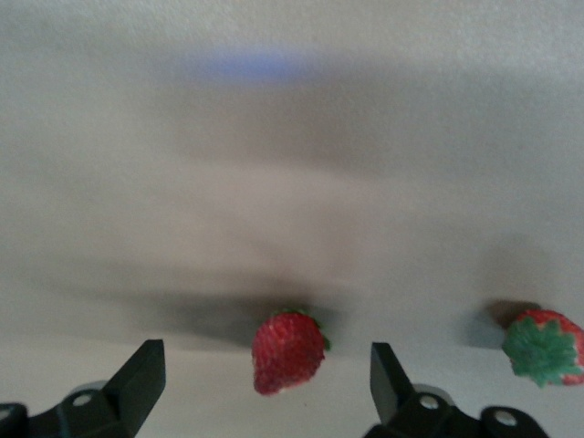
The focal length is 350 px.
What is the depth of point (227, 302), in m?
0.156
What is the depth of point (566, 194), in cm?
13.8
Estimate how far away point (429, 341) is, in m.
0.170
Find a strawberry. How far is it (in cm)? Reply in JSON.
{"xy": [544, 342], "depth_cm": 14.8}
